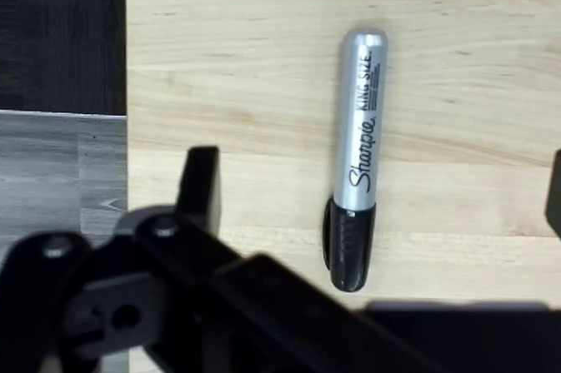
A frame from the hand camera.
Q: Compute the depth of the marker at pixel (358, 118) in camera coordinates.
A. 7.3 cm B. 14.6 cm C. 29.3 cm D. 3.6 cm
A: C
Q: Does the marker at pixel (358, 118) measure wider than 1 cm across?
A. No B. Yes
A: B
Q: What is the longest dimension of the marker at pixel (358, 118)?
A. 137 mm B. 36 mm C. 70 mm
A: A
